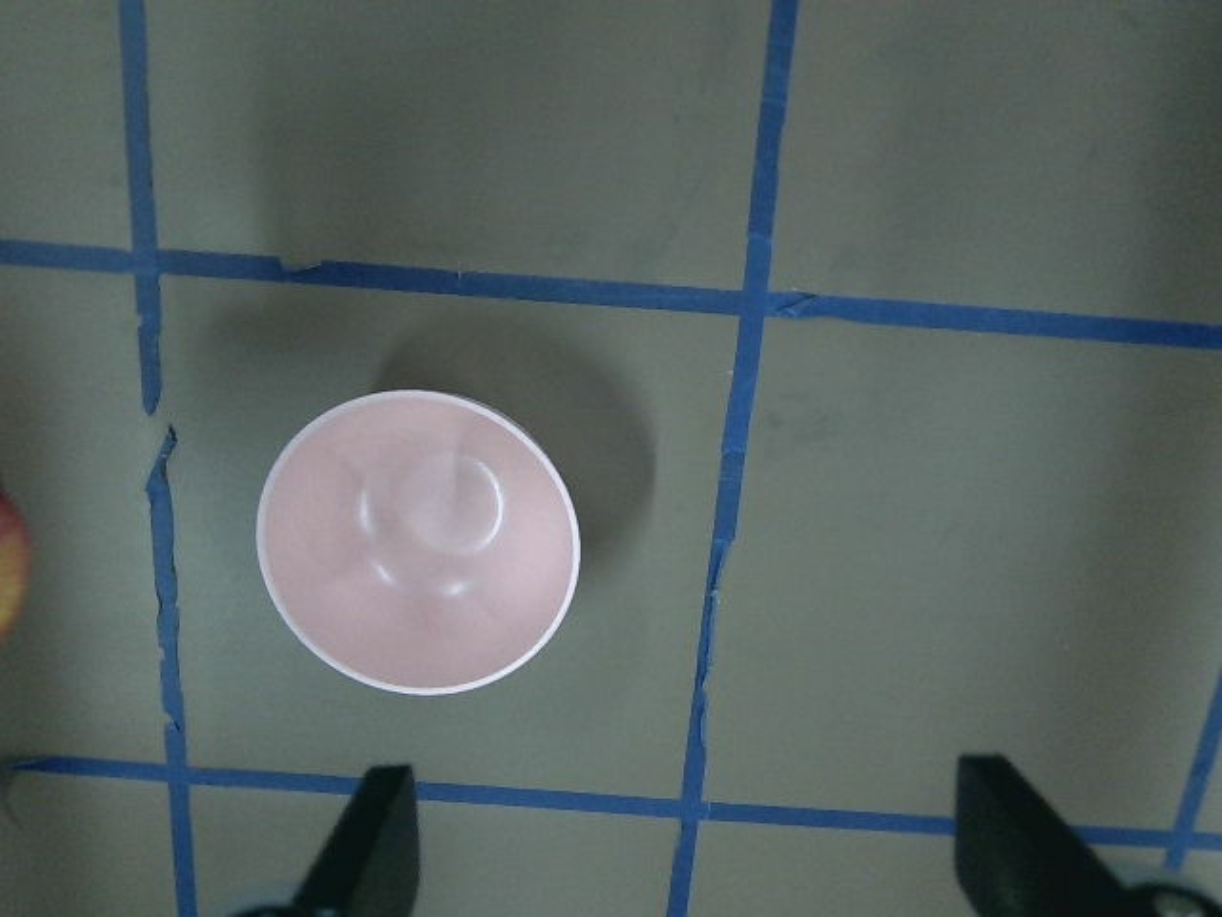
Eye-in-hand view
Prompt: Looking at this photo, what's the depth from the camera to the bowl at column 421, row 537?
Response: Around 38.3 cm.

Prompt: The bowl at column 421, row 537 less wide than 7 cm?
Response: no

